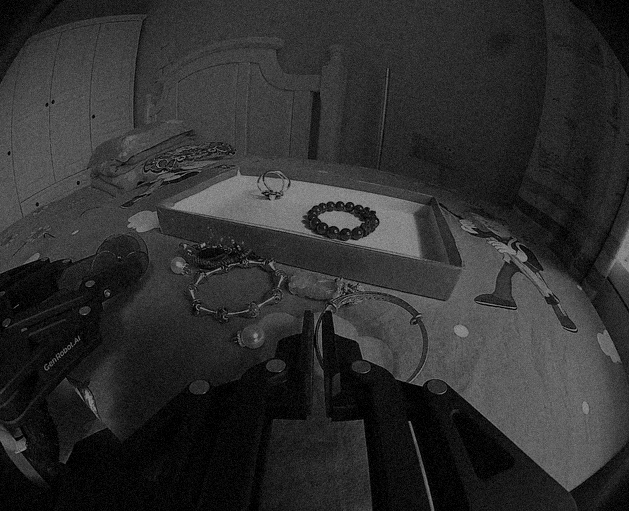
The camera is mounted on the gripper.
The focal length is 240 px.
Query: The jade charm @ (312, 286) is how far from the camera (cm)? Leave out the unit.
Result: 16.3
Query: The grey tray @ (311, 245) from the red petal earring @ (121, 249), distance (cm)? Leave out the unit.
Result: 13.9
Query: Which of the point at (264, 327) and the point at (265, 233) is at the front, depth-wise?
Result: point at (264, 327)
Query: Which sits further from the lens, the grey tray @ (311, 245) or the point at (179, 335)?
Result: grey tray @ (311, 245)
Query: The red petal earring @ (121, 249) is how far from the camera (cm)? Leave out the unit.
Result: 12.6
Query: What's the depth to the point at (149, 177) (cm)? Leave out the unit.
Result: 66.8
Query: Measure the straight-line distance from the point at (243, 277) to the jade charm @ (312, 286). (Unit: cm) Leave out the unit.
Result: 5.7
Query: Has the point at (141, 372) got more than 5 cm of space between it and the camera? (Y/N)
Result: Y
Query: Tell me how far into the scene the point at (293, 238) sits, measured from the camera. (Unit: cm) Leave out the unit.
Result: 18.0
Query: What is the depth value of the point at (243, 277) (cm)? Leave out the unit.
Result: 18.3
